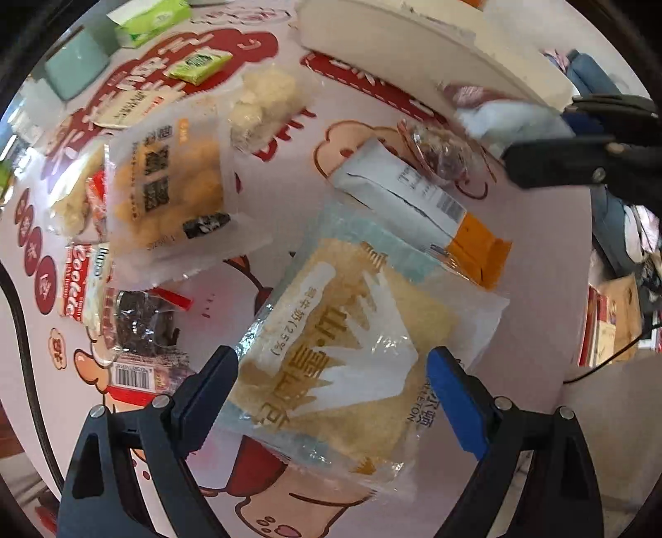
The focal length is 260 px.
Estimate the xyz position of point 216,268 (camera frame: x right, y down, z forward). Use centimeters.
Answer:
(-7.2, -0.8, 15.2)

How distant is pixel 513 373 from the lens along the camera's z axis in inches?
6.45

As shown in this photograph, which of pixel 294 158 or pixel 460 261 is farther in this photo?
pixel 294 158

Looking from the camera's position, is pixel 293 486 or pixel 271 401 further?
pixel 293 486

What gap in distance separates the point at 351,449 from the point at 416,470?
82 millimetres

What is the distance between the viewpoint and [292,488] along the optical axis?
139 millimetres

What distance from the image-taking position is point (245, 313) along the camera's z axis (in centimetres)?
15.1

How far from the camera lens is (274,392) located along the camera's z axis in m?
0.120

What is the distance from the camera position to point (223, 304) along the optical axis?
0.150 metres

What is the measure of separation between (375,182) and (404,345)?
0.104 metres

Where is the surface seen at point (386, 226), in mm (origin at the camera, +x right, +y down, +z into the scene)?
(39, -37, 167)

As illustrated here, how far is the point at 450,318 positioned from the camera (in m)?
0.135

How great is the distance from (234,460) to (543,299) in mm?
292

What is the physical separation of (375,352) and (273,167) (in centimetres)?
14.5

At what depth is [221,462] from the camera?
0.137m

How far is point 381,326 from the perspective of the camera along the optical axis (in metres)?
0.131

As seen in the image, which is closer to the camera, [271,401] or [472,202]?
[271,401]

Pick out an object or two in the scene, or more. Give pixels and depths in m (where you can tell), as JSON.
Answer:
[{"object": "clear bread packet", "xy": [352, 344]}, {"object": "pink table", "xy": [538, 232], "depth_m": 0.186}]
